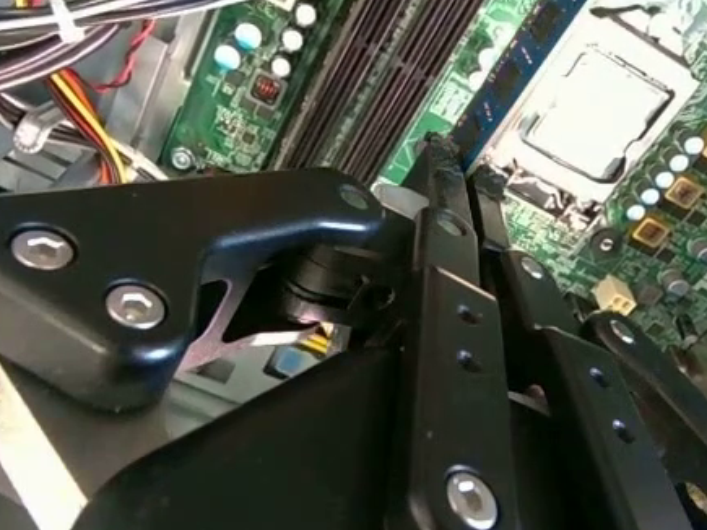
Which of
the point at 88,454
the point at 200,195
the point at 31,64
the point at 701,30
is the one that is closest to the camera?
the point at 88,454

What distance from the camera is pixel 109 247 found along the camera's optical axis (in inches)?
3.09

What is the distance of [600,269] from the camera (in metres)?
0.237

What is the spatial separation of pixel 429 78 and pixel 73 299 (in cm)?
15.0

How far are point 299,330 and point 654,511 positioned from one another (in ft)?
0.197

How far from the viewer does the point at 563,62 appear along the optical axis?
190mm

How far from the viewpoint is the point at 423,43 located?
190mm

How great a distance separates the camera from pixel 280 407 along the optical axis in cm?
7.4

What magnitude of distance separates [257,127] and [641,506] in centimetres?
17.3

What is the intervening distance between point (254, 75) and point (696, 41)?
0.137 meters

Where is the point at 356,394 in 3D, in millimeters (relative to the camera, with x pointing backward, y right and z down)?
(-80, 1, 16)

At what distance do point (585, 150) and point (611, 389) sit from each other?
0.133 m

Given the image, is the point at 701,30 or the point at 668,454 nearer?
the point at 668,454

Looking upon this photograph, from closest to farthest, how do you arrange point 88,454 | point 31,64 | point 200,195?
point 88,454, point 200,195, point 31,64

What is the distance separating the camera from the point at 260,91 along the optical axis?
0.659 feet

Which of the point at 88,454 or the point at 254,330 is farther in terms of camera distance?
the point at 254,330

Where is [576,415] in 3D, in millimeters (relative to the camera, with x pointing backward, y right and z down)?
(-83, 29, 20)

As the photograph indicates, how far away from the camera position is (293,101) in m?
0.205

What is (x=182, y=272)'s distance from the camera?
3.16 inches

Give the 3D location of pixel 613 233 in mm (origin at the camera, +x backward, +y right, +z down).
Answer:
(-227, 94, -11)

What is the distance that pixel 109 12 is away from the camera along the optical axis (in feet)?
0.440

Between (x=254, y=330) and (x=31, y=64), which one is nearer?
(x=254, y=330)

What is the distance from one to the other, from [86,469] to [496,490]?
0.041 m
